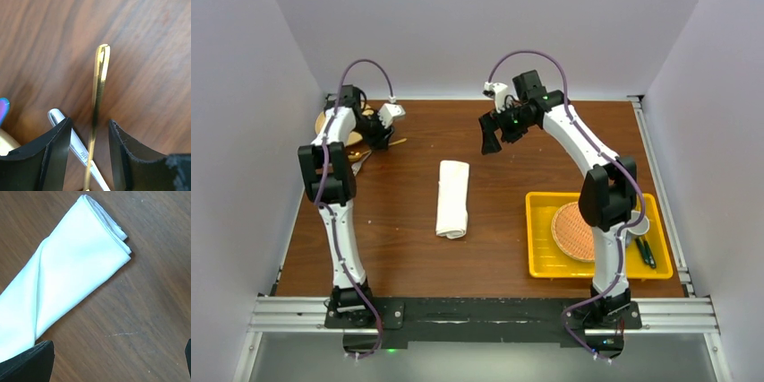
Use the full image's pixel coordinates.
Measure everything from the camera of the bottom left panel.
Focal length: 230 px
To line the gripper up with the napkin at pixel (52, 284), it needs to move 8.7 cm left.
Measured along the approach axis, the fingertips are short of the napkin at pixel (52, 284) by 13.8 cm.
